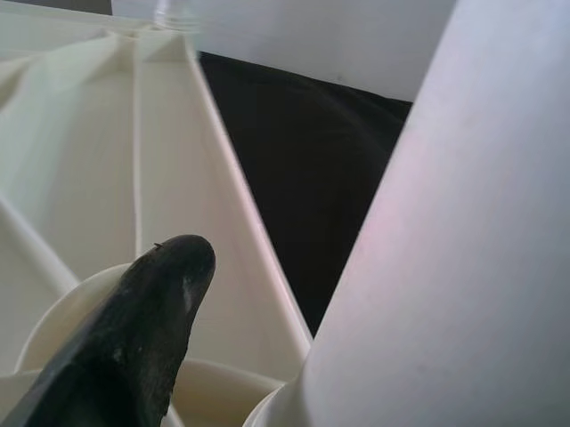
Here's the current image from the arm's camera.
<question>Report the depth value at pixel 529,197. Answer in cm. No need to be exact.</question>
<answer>7 cm</answer>
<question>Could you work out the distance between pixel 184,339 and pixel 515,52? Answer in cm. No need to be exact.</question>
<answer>8 cm</answer>
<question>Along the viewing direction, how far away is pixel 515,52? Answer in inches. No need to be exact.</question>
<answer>2 in</answer>
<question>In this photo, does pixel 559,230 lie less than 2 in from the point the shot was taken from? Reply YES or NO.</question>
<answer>NO</answer>
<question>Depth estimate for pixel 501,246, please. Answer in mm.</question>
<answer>58 mm</answer>
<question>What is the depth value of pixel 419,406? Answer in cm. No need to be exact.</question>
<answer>8 cm</answer>
